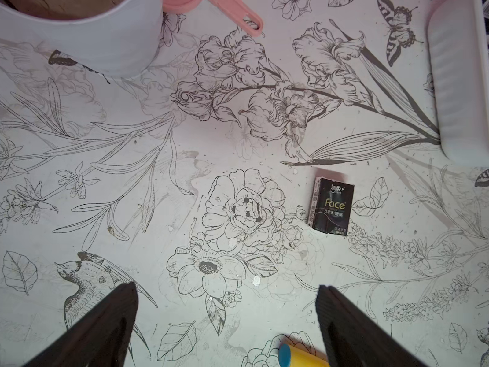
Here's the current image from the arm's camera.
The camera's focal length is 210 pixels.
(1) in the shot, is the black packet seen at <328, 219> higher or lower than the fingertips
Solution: Higher.
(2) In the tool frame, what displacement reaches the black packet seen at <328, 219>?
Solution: 12.1 centimeters right, 6.7 centimeters down, 14.3 centimeters forward.
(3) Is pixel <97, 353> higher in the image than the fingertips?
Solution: No.
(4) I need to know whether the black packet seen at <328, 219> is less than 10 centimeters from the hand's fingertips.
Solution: No.
